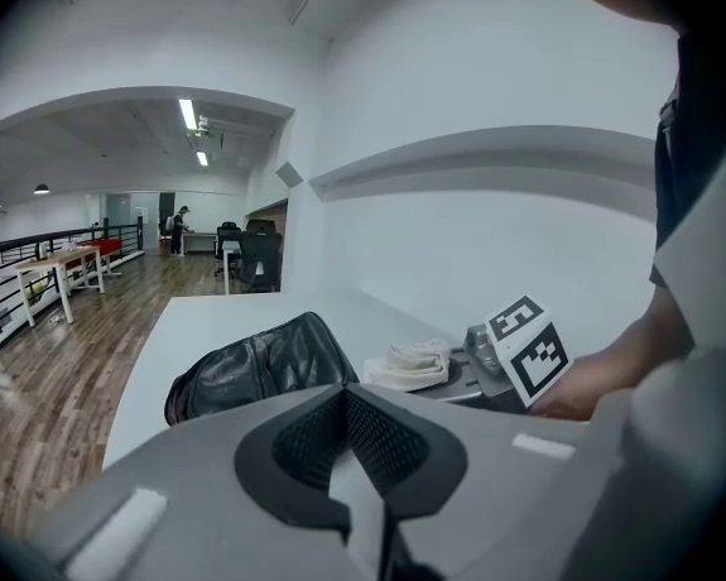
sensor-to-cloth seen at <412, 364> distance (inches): 7
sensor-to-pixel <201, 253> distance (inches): 169
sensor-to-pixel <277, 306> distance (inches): 29
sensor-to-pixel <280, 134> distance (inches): 91
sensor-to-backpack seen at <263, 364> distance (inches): 12
